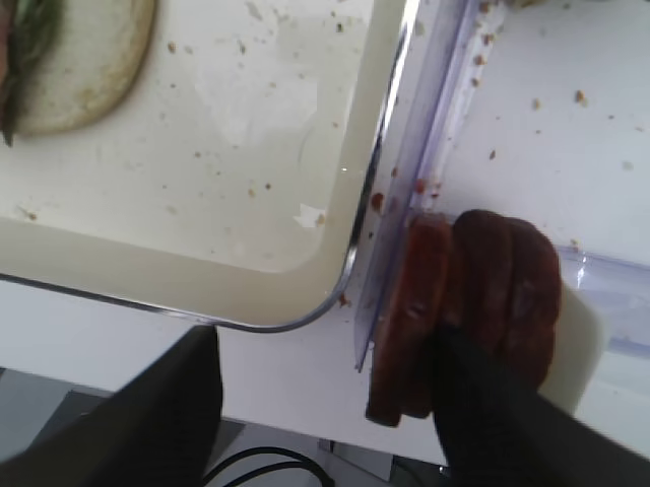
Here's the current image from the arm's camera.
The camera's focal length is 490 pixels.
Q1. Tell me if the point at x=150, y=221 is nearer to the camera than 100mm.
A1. No.

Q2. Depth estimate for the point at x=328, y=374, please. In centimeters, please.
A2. Maybe 19.8cm.

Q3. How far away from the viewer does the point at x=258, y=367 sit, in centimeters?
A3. Close to 19.9cm.

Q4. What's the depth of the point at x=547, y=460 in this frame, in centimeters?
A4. Roughly 6.7cm from the viewpoint.

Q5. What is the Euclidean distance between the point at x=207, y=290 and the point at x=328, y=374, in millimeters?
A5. 62mm

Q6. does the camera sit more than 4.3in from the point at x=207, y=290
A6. Yes.

